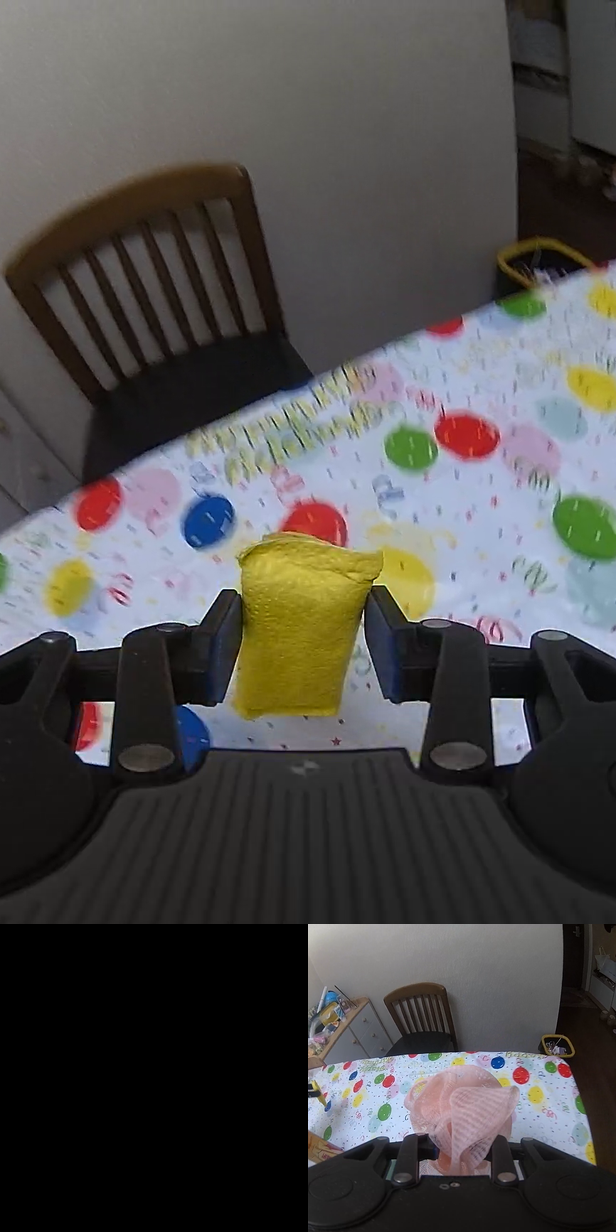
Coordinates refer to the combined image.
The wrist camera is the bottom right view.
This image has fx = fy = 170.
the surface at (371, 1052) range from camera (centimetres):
107.0
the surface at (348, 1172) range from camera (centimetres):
4.9
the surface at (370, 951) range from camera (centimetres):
75.9
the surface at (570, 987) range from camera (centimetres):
215.8
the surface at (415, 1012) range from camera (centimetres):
112.7
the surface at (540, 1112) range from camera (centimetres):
35.4
